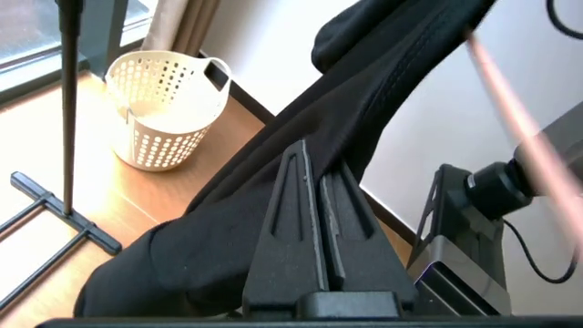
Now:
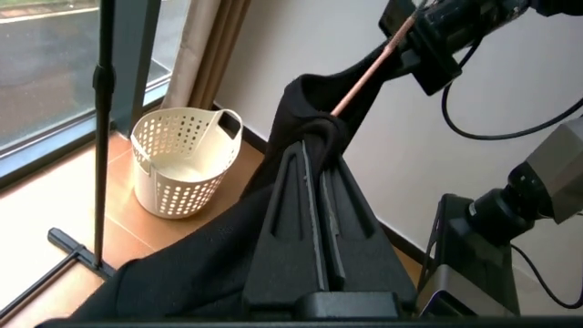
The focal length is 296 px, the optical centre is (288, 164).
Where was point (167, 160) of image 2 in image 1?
[146, 108]
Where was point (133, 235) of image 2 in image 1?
[107, 186]
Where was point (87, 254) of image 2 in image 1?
[56, 202]
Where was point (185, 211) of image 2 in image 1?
[164, 164]
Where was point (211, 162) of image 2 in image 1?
[195, 114]
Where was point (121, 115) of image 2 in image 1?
[95, 53]
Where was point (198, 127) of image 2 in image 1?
[181, 74]
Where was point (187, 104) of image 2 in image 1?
[170, 48]
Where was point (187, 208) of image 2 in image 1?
[166, 160]
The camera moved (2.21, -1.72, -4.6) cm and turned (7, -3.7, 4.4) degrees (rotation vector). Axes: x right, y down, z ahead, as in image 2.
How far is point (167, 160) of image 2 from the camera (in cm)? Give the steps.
Same point in image 1: (146, 108)
Lens distortion: small
Corrected for the turn = (146, 108) rotated by (-7, 3.7, -4.4) degrees = (168, 156)
Shift in y = 156 − 160 = -4 px, too small to triangulate
Depth by eye ≈ 127.1 cm
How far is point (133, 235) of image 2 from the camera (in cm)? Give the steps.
Same point in image 1: (107, 186)
Lens distortion: small
Corrected for the turn = (107, 186) rotated by (-7, 3.7, -4.4) degrees = (133, 234)
Shift in y = 234 − 235 = -1 px, too small to triangulate
Depth by eye ≈ 108.6 cm
